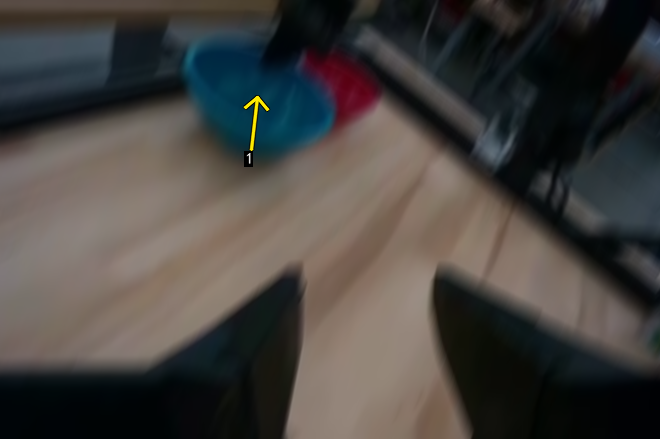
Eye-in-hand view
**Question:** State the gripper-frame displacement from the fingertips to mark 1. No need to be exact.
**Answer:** 10 centimetres to the left, 4 centimetres up, 37 centimetres forward.

